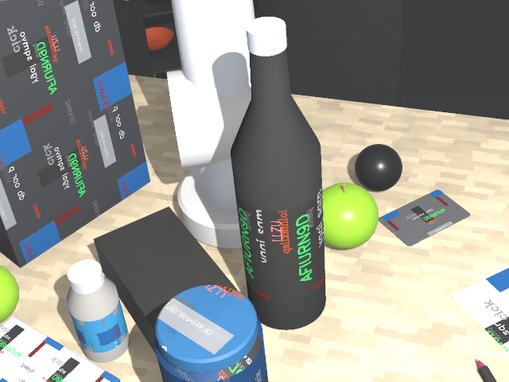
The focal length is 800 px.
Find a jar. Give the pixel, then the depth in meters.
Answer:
(210, 337), 0.587 meters

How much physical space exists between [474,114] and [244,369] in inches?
65.54

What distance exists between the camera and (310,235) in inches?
27.33

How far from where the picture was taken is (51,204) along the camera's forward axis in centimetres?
85.0

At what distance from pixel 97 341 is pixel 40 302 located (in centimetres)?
11.7

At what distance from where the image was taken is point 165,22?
2.29 meters

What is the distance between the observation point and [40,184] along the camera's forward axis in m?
0.83

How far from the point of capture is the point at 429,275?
2.621ft

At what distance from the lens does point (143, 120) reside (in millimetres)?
1054

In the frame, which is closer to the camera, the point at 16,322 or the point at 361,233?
the point at 16,322

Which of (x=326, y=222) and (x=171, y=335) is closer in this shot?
(x=171, y=335)

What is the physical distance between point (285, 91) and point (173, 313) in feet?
0.63

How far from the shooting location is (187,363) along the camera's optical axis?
1.888 feet

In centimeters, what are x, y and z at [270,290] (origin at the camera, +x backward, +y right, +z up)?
(-72.9, 1.4, -9.1)

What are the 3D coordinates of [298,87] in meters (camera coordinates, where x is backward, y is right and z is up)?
(-2.170, 0.120, 0.282)

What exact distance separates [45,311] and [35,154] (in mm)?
158

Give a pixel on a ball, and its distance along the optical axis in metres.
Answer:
[378,167], 0.869 metres

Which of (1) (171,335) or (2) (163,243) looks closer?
(1) (171,335)

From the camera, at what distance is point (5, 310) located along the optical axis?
2.530 ft
